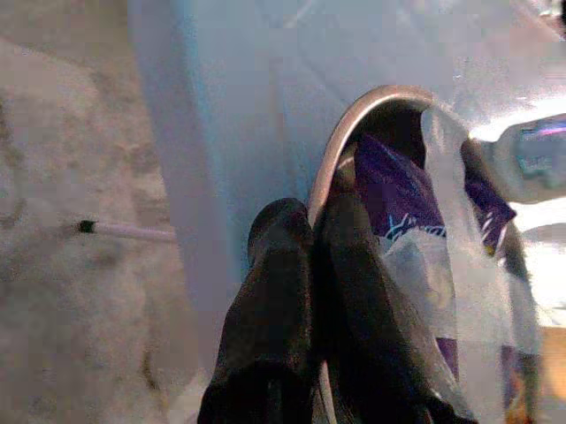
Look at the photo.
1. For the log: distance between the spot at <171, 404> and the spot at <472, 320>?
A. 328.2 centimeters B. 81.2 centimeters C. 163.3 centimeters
B. 81.2 centimeters
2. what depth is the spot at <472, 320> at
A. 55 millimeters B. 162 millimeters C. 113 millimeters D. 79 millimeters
C. 113 millimeters
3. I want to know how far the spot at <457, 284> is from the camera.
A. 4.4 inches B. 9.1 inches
A. 4.4 inches
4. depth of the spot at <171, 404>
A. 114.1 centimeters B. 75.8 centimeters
B. 75.8 centimeters
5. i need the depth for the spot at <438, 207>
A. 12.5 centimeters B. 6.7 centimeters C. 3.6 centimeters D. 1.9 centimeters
A. 12.5 centimeters
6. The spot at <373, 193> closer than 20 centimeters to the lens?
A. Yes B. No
A. Yes
